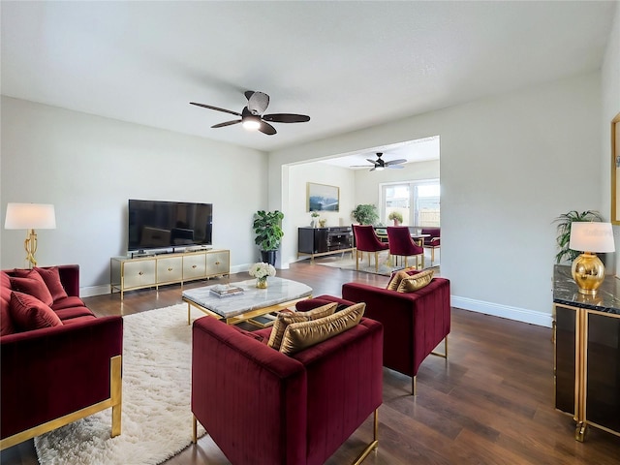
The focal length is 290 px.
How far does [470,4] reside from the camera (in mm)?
2072

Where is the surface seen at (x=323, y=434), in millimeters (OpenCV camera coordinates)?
(54, 838, 1197)

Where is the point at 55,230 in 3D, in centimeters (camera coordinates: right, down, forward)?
(-361, -3, 409)

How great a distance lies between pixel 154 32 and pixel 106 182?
302 cm

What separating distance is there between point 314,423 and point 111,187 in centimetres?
494

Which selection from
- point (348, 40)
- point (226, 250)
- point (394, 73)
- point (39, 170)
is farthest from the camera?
point (226, 250)

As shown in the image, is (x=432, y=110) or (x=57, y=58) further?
(x=432, y=110)

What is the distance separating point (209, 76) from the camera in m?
3.13

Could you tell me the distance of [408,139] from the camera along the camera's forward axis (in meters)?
4.45

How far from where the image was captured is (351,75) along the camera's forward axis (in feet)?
10.2

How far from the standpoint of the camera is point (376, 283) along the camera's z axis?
206 inches

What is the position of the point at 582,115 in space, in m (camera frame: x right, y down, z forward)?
(2.91, -1.24, 3.07)

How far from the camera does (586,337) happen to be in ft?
5.27

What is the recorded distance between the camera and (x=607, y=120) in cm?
262

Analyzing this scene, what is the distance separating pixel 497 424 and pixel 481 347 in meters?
1.15

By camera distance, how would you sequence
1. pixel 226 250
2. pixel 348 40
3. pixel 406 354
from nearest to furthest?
pixel 406 354
pixel 348 40
pixel 226 250

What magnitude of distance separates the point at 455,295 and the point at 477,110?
248 cm

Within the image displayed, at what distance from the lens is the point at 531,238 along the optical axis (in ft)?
11.2

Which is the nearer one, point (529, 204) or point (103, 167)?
point (529, 204)

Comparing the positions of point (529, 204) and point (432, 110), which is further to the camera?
point (432, 110)

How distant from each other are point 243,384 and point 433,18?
2.77m

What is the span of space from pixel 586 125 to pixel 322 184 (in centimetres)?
617

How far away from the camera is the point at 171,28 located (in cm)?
235
